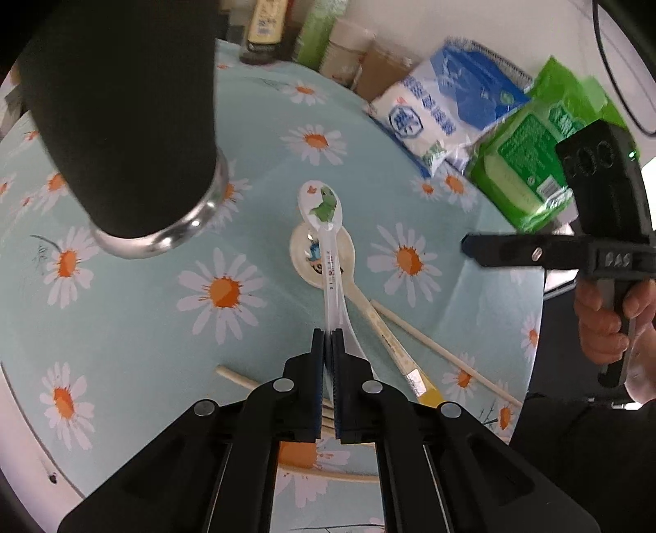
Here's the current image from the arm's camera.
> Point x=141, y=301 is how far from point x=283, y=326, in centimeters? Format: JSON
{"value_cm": 9.1}
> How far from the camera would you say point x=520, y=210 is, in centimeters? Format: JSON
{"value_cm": 24.6}
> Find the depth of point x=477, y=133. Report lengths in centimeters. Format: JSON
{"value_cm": 21.4}
